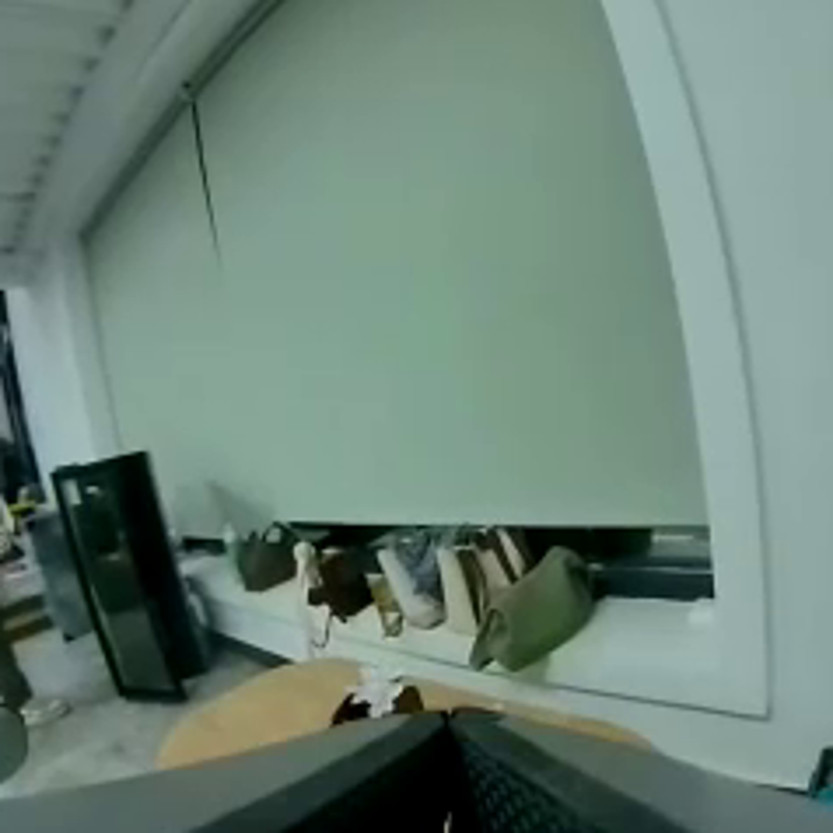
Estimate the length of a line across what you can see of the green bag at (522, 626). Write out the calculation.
True size ≈ 35.6 cm
Edge pixels: (474, 667), (586, 572)
Size in the image = √((586 - 474)² + (667 - 572)²) = 147 px
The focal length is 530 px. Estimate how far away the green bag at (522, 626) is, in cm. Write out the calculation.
Depth = focal length × true size / size in the image = 530 × 35.6 / 147 = 128.4 cm
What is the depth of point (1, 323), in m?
5.45
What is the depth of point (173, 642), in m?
2.02
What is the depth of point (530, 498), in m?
1.36
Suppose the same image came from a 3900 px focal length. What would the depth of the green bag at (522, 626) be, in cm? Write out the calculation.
Depth = focal length × true size / size in the image = 3900 × 35.6 / 147 = 944.5 cm
